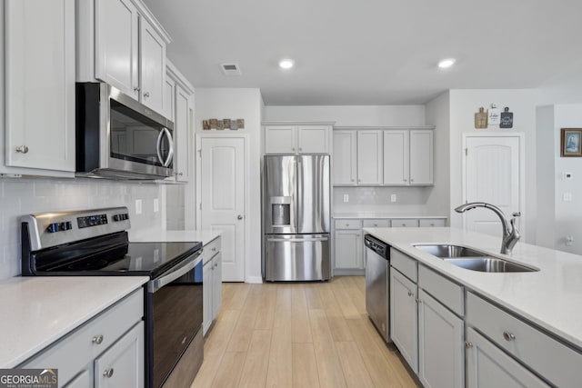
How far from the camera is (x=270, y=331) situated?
272 centimetres

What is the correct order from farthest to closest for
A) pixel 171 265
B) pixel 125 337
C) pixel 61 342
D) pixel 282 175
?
pixel 282 175 → pixel 171 265 → pixel 125 337 → pixel 61 342

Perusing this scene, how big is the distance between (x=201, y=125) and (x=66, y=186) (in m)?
2.63

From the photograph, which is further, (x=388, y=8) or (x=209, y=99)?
(x=209, y=99)

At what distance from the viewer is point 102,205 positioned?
2.03m

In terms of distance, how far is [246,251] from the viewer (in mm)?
4125

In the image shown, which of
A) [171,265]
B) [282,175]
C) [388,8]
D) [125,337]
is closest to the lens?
[125,337]

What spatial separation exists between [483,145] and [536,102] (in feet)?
5.48

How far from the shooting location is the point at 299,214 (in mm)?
4082

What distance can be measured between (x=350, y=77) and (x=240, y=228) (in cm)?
239

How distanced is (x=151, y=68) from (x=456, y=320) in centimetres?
228

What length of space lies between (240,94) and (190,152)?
40.6 inches

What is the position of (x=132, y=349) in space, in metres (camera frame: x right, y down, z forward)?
(-0.64, 0.63, 1.24)

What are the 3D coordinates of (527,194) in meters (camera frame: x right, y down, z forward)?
(3.33, 0.00, 4.32)

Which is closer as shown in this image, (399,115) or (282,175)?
(282,175)

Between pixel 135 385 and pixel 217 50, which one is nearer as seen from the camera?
pixel 135 385

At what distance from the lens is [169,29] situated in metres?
2.68

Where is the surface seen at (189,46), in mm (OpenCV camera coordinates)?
(-987, -1434, 2992)

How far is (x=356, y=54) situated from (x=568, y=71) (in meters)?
2.79

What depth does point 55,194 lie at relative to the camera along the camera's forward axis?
1618 mm

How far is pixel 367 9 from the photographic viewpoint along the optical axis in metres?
2.37

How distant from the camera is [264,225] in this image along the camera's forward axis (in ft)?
13.5

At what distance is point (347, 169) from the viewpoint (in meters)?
4.77
